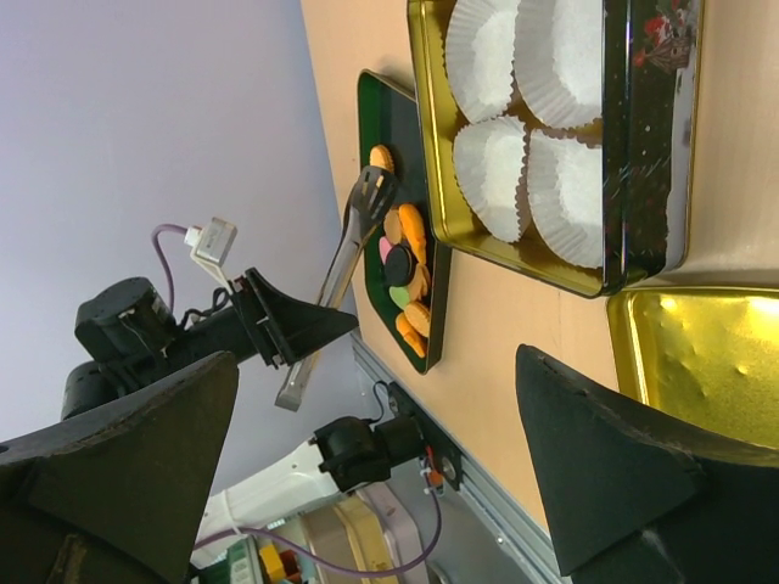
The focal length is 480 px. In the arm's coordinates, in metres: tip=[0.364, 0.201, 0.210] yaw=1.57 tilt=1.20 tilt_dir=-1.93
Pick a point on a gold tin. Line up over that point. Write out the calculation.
Gold tin: at (696, 349)
Where the gripper would land: (762, 252)
Error right in the picture ≈ -0.011 m
Error up in the picture ≈ -0.061 m
Picture right, in the arm's axes = (cos(yaw), sin(yaw)) = (cos(1.57), sin(1.57)) = (0.001, 1.000)
Picture up, in the arm's axes = (-sin(yaw), cos(yaw)) = (-1.000, 0.001)
Move = error right × picture right + error up × picture up = -0.011 × (0.001, 1.000) + (-0.061) × (-1.000, 0.001) = (0.061, -0.011) m
Target = tip + move = (0.364, 0.201) + (0.061, -0.011) = (0.425, 0.190) m
Distance to move = √(0.061² + (-0.011)²) = 0.062 m
Already lined up (within 0.02 m)? 0.062 ≥ 0.02, so no
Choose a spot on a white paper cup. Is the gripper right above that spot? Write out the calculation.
White paper cup: at (564, 167)
Where the gripper would land: (762, 252)
Error right in the picture ≈ -0.113 m
Error up in the picture ≈ 0.010 m
Picture right, in the arm's axes = (cos(yaw), sin(yaw)) = (cos(1.57), sin(1.57)) = (0.001, 1.000)
Picture up, in the arm's axes = (-sin(yaw), cos(yaw)) = (-1.000, 0.001)
Move = error right × picture right + error up × picture up = -0.113 × (0.001, 1.000) + 0.010 × (-1.000, 0.001) = (-0.010, -0.113) m
Target = tip + move = (0.364, 0.201) + (-0.010, -0.113) = (0.354, 0.088) m
Distance to move = √((-0.010)² + (-0.113)²) = 0.113 m
Lined up (within 0.02 m)? 0.113 ≥ 0.02, so no
